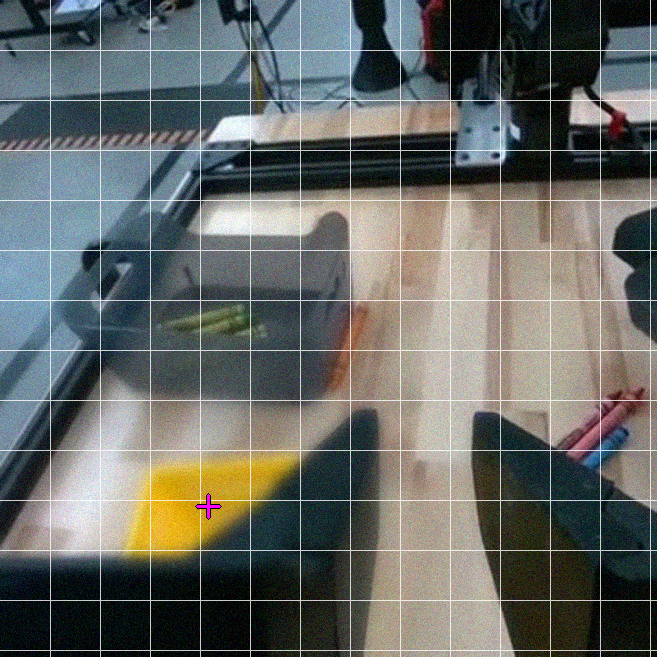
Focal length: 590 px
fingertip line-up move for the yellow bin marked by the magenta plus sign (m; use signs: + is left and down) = (+0.113, +0.169)
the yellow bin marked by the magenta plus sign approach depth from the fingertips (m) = 0.209
